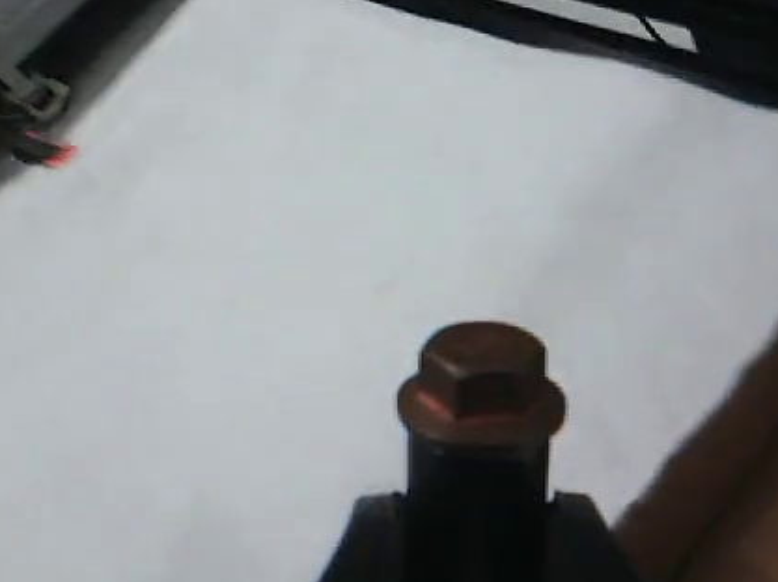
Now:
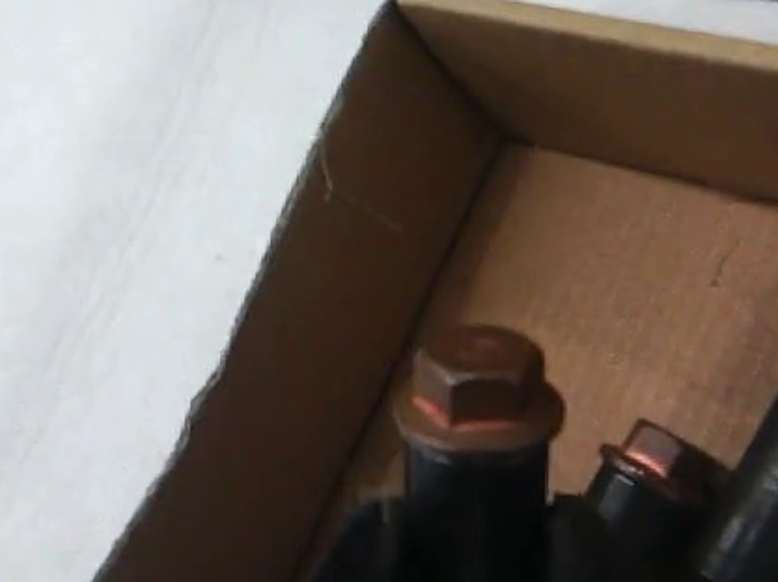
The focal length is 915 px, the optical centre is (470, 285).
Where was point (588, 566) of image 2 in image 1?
on the gripper
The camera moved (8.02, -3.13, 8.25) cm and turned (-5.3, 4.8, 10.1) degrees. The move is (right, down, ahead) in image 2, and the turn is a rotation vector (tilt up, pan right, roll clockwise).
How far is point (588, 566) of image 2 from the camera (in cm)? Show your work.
Match in image 1: it moves with the camera, so can't triangulate
Estimated depth ≈ 9.9 cm
